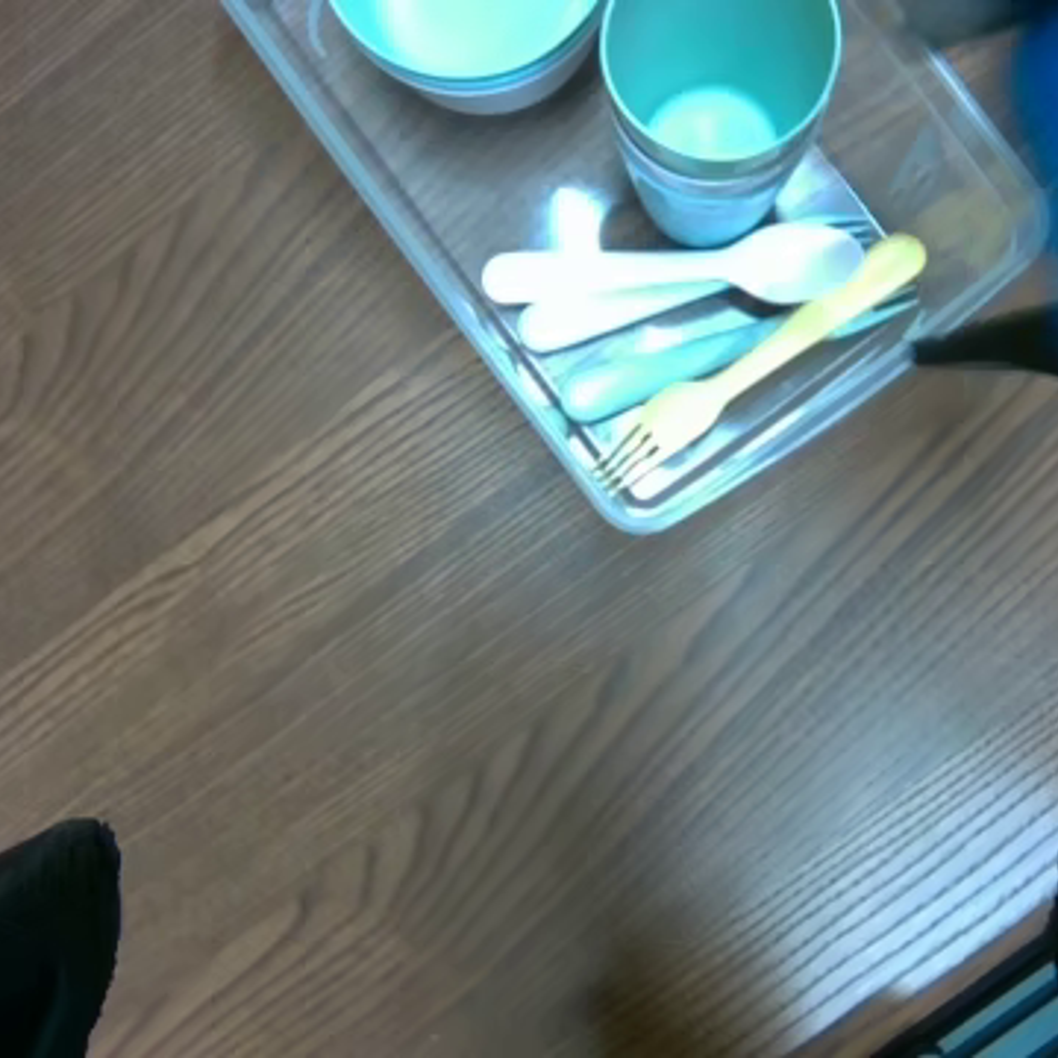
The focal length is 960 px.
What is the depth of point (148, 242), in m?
0.437
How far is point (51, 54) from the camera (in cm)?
44.1
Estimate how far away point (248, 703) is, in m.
0.433
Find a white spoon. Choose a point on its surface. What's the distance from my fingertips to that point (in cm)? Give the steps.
Where the fingertips would meet: at (581, 869), depth: about 9.5 cm
White spoon: at (786, 263), depth: about 39.7 cm
Forward = object depth - fingertip depth = 39.7 - 9.5 = 30.2 cm
Right of the fingertips: about 8.2 cm
Down from the fingertips: about -14.5 cm
Total distance = sqrt(forward^2 + right^2 + down^2) = sqrt(30.2^2 + 8.2^2 + (-14.5)^2) = 34.5 cm
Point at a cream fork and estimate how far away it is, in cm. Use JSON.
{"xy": [683, 412], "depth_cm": 41.6}
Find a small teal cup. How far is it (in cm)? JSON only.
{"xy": [721, 69], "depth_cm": 35.9}
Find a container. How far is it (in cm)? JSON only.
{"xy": [480, 186], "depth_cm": 42.8}
